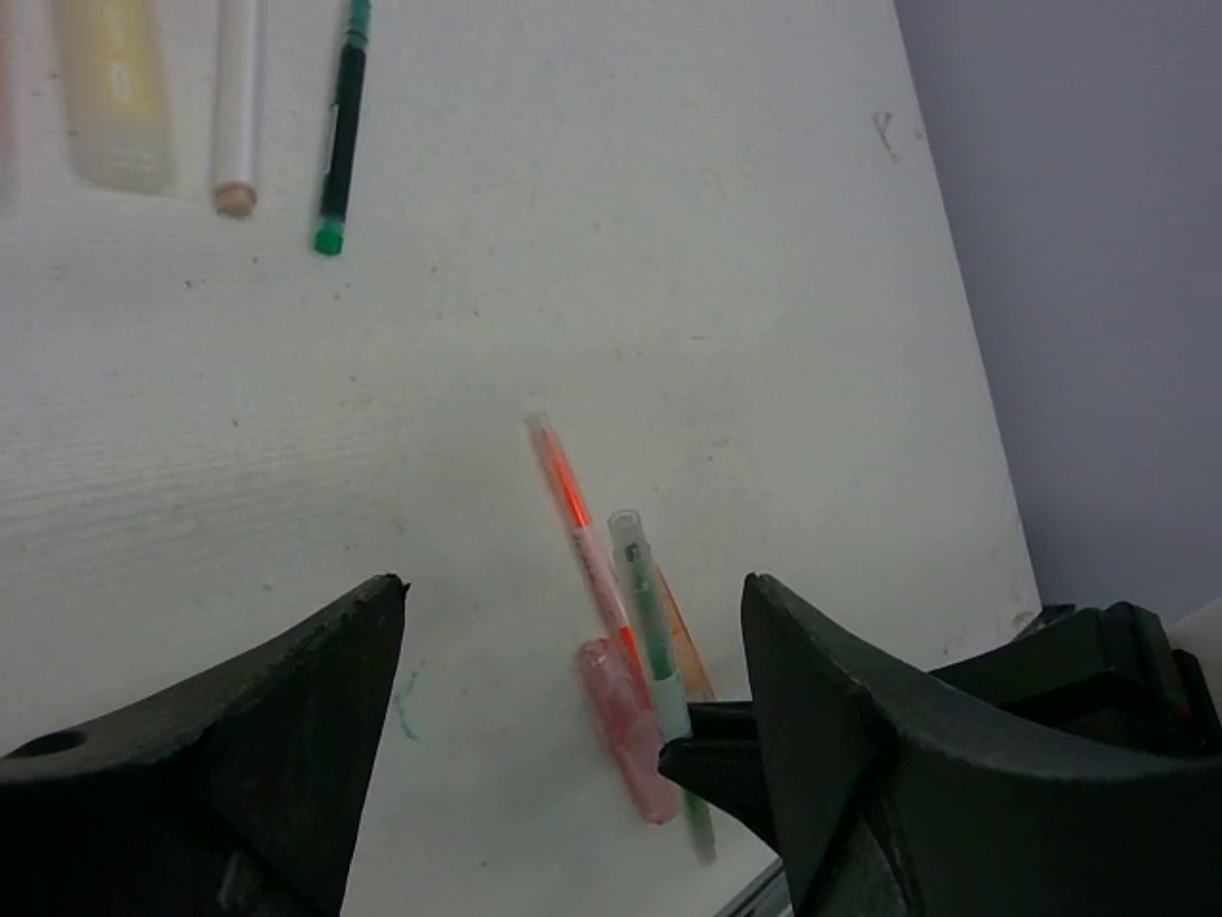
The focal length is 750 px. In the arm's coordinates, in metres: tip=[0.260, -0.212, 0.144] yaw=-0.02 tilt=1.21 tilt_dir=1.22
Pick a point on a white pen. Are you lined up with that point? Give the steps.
White pen: pixel (239, 33)
Where the gripper would land if lowered vertically: (327, 612)
Error right in the picture ≈ -0.053 m
Error up in the picture ≈ 0.200 m
Picture right, in the arm's axes = (cos(yaw), sin(yaw)) = (cos(-0.02), sin(-0.02)) = (1.000, -0.020)
Picture up, in the arm's axes = (-sin(yaw), cos(yaw)) = (0.020, 1.000)
Move = error right * picture right + error up * picture up = -0.053 * (1.000, -0.020) + 0.200 * (0.020, 1.000) = (-0.049, 0.201) m
Target = tip + move = (0.260, -0.212) + (-0.049, 0.201) = (0.211, -0.011) m
Distance to move = sqrt((-0.049)^2 + 0.201^2) = 0.207 m
Lined up (within 0.02 m)? 0.207 >= 0.02, so no
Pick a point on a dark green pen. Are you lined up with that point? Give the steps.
Dark green pen: pixel (346, 109)
Where the gripper would land if lowered vertically: (327, 612)
Error right in the picture ≈ -0.014 m (measured in the arm's xy plane; from this camera angle, the point appears right of the landing spot)
Error up in the picture ≈ 0.187 m
Picture right, in the arm's axes = (cos(yaw), sin(yaw)) = (cos(-0.02), sin(-0.02)) = (1.000, -0.020)
Picture up, in the arm's axes = (-sin(yaw), cos(yaw)) = (0.020, 1.000)
Move = error right * picture right + error up * picture up = -0.014 * (1.000, -0.020) + 0.187 * (0.020, 1.000) = (-0.010, 0.187) m
Target = tip + move = (0.260, -0.212) + (-0.010, 0.187) = (0.250, -0.025) m
Distance to move = sqrt((-0.010)^2 + 0.187^2) = 0.187 m
Lined up (within 0.02 m)? 0.187 >= 0.02, so no
